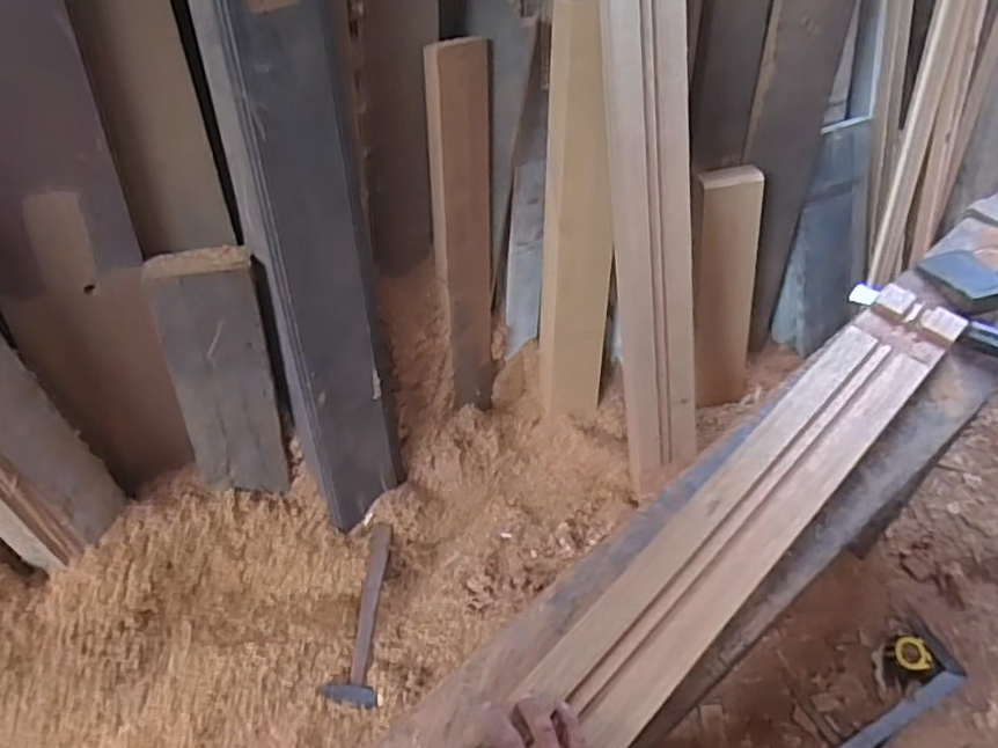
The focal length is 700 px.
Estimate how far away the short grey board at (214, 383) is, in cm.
95.0
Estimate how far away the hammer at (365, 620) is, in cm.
103.6
